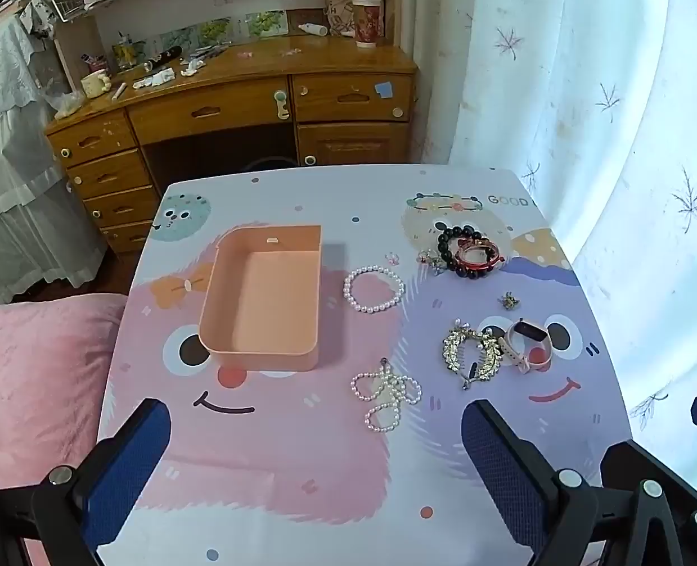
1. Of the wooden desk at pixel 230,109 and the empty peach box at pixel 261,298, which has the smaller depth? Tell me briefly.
The empty peach box, by the look of it.
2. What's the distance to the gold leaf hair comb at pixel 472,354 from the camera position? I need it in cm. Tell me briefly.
Maybe 37.7 cm.
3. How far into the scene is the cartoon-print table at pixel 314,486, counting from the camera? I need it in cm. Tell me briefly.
I'd say 28.8 cm.
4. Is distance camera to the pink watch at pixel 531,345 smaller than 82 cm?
yes
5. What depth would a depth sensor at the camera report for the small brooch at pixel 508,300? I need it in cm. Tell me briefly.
About 41.2 cm.
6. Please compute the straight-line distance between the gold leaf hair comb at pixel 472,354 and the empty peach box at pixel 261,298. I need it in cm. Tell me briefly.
Roughly 26.2 cm.
